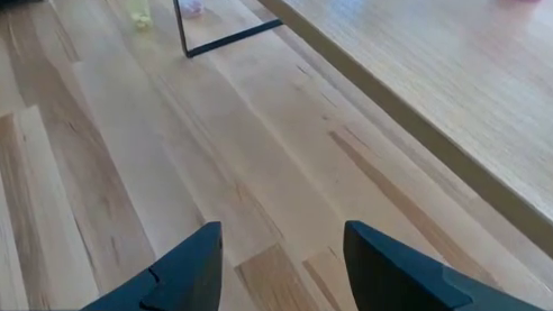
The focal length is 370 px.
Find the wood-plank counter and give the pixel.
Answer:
[112,195]

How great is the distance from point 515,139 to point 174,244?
215 millimetres

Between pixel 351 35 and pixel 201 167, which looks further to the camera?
pixel 201 167

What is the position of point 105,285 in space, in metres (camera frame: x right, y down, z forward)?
(-0.118, 0.090, 0.238)

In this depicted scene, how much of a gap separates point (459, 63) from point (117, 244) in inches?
9.52

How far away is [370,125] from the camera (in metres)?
0.346

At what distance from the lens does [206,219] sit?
275mm

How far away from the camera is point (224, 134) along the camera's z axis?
33.0 cm

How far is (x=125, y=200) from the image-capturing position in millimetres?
281

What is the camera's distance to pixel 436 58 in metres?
0.170

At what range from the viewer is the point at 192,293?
0.069 metres

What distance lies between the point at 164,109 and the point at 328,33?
21.5 cm

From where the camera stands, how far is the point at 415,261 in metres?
0.078

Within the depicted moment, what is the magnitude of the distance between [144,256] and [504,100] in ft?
0.763

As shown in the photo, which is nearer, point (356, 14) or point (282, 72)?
point (356, 14)

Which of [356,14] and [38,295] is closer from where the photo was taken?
[356,14]

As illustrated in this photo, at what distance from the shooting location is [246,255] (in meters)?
0.259

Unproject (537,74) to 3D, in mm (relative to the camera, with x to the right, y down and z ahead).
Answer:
(113, -35, 166)
